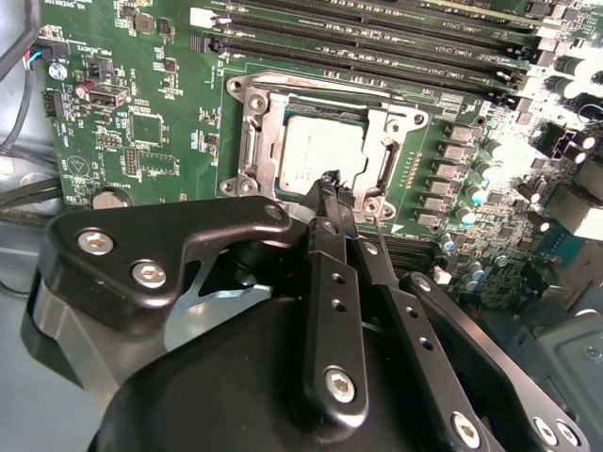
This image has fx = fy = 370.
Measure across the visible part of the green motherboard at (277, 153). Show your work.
Actual size ≈ 28.0 cm
Edges: (57, 153), (586, 153)
Size in pixels = 586 - 57 = 529 px
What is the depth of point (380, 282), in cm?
10.5
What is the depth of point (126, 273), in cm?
7.0
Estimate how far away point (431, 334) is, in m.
0.088
